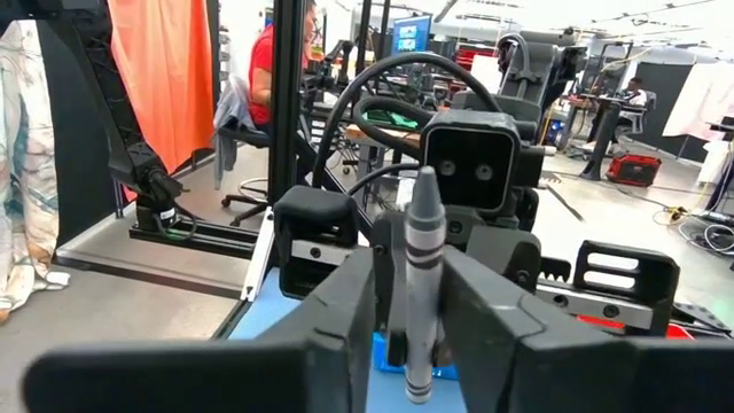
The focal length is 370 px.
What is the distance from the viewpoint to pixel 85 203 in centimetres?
205.9

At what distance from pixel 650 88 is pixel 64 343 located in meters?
5.727

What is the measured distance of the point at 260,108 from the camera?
7.279 ft

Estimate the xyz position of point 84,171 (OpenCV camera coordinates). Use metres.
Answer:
(-1.514, -0.181, 1.999)

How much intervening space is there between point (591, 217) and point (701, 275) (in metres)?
0.928

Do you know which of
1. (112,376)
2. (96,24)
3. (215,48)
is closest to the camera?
(112,376)

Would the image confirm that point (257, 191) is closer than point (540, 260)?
No

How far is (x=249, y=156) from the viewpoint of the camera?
3714 millimetres

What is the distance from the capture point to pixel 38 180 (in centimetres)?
162.1

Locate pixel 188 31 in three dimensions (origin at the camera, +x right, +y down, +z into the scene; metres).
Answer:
(-1.315, -1.287, 2.763)

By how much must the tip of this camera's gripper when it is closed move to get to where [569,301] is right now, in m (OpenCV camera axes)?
(0.081, 0.025, 0.059)

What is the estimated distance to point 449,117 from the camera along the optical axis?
19.6 cm

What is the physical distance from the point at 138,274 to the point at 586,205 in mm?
3794

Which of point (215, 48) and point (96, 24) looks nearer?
point (96, 24)

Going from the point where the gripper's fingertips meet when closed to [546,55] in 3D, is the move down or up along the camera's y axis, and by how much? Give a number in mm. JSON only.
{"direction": "up", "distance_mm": 164}

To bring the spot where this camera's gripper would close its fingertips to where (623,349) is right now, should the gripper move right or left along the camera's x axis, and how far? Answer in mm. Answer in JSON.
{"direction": "right", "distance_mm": 17}

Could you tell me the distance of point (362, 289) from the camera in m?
0.078

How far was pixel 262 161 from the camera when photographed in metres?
3.634

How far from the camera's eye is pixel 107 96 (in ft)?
1.801

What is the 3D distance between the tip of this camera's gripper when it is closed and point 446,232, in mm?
87

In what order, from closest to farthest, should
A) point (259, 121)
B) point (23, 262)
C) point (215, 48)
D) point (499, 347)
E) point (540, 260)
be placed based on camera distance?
point (499, 347)
point (540, 260)
point (23, 262)
point (259, 121)
point (215, 48)

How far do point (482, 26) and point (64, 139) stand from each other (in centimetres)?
418.1

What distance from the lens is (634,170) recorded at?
14.031 feet

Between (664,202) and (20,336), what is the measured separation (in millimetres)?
5120

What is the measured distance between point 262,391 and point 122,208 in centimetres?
276.7

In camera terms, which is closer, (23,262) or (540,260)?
(540,260)

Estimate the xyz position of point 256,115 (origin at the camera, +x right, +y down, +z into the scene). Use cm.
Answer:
(-66.3, -54.4, 226.8)
